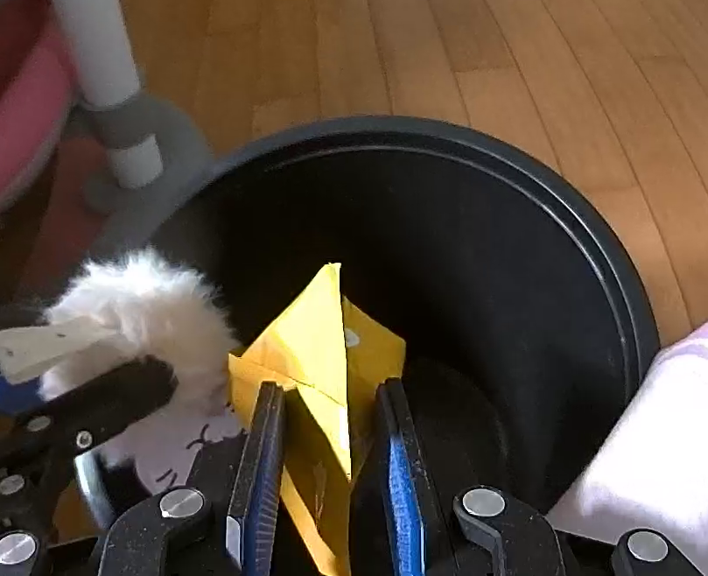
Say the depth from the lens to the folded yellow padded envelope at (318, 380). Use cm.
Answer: About 11.5 cm.
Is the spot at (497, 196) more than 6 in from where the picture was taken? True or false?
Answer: True.
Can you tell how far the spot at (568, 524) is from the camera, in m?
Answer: About 0.106 m.
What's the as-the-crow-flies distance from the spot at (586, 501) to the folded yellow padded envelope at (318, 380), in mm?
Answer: About 67 mm.
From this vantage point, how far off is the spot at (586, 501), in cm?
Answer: About 10.7 cm.
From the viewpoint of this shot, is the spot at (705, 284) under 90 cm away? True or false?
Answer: True.
